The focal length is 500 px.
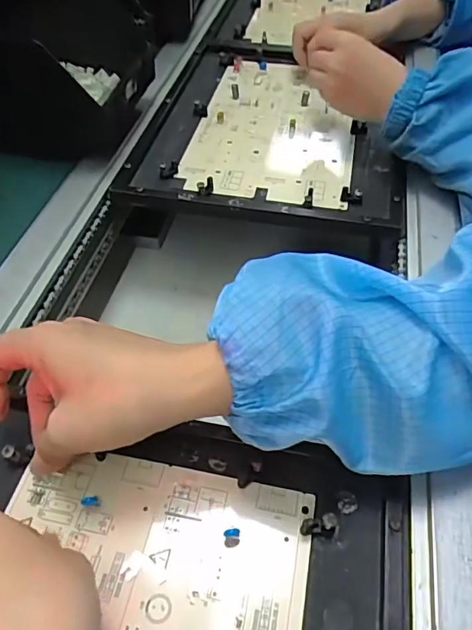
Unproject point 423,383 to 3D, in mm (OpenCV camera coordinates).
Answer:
(92, 33, 243)

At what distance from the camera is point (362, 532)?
281 millimetres

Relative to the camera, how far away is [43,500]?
0.290 metres

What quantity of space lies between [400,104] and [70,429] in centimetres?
38.7

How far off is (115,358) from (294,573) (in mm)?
150

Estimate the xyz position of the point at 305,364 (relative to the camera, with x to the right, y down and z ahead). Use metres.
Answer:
(0.034, 0.024, 0.242)

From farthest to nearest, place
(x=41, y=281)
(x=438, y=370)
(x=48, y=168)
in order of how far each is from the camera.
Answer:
(x=48, y=168)
(x=41, y=281)
(x=438, y=370)

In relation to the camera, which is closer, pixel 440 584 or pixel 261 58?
pixel 440 584

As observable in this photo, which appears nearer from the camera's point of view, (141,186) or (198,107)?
(141,186)

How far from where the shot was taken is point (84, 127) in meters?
0.468

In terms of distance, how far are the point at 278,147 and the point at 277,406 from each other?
1.209ft

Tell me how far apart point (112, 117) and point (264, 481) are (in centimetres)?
35.7

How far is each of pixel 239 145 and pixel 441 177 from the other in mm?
206

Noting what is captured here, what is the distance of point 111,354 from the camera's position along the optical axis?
0.835 ft

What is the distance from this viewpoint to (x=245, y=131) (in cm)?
54.8

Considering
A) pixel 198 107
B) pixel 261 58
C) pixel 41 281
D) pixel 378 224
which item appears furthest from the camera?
pixel 261 58

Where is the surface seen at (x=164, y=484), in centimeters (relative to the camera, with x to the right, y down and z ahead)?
(-4.3, 10.2, 29.7)

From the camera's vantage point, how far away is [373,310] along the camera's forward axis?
27.2cm

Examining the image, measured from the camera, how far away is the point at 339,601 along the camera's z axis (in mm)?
258

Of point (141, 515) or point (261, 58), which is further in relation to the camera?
point (261, 58)

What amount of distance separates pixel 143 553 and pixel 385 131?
411 millimetres

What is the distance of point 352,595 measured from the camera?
0.260 metres

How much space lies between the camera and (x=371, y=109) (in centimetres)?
48.2
